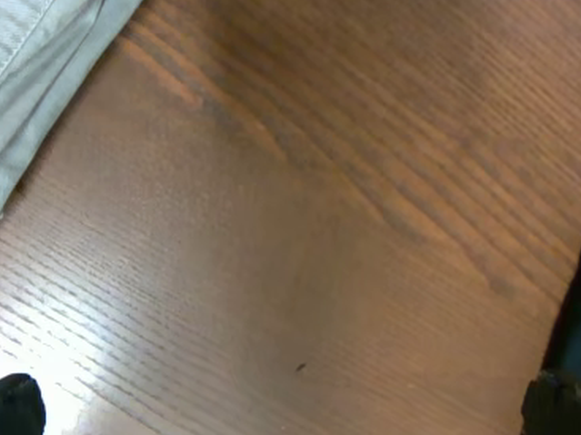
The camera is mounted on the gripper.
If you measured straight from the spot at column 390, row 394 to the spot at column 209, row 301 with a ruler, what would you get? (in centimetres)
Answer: About 13.6 centimetres apart.
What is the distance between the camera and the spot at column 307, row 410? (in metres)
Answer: The spot at column 307, row 410 sits about 0.328 metres away.
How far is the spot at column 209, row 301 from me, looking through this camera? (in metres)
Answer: I'd say 0.308 metres.
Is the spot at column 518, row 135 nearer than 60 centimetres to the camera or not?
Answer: Yes.
